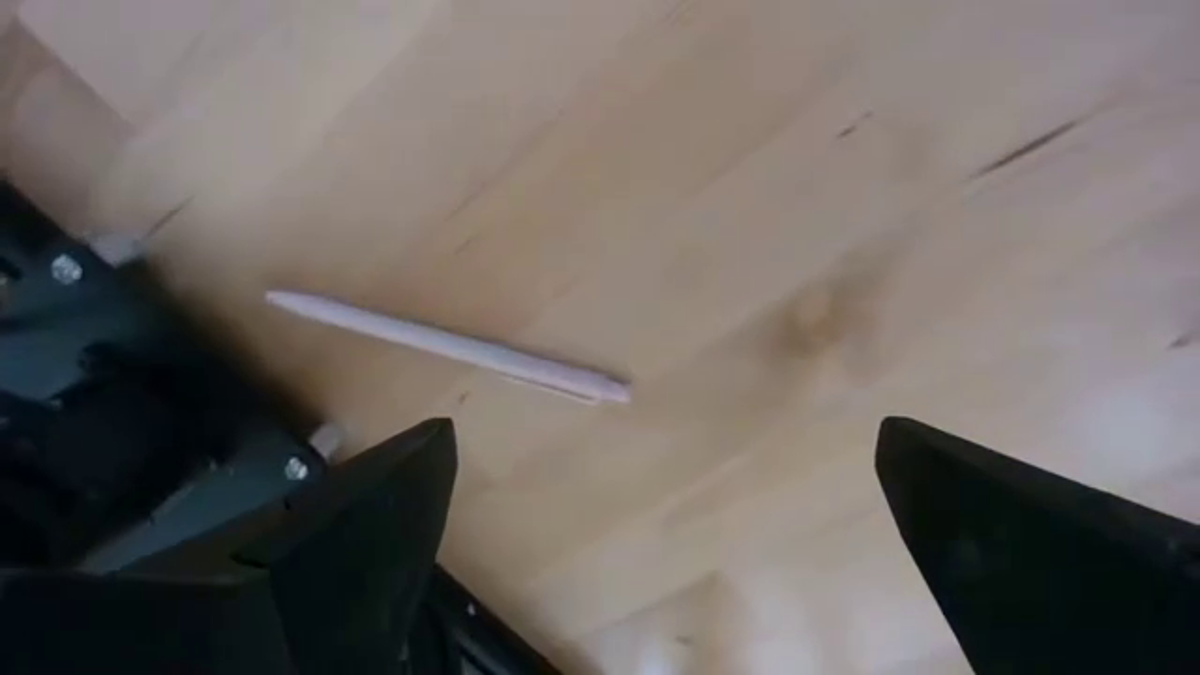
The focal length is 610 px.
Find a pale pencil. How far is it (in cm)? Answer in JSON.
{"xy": [450, 351], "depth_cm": 23.7}
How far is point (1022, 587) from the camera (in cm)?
6.9
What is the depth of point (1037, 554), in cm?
6.7
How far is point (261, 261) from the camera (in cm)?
23.4
